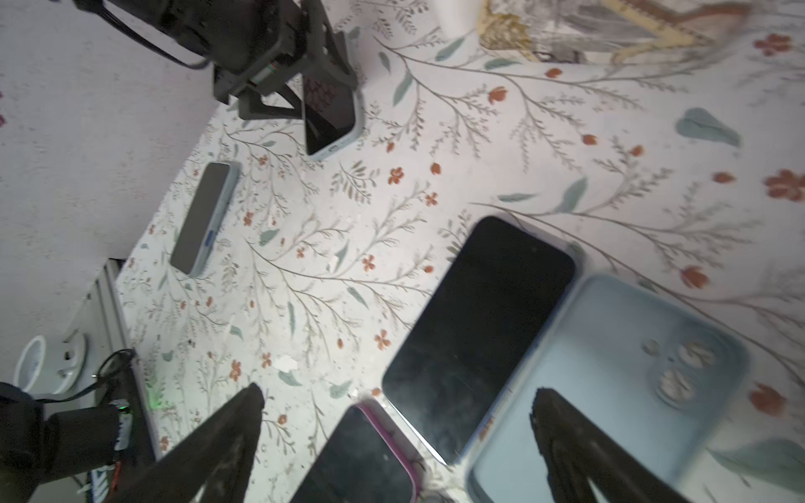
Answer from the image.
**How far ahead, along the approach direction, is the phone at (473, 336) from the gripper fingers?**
3.2 in ahead.

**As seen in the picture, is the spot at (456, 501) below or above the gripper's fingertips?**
The spot at (456, 501) appears below the gripper's fingertips in the picture.

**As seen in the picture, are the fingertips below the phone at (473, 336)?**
Yes.

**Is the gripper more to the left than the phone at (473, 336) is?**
yes

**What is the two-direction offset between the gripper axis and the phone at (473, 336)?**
Move 1.9 in right and 1.8 in down.

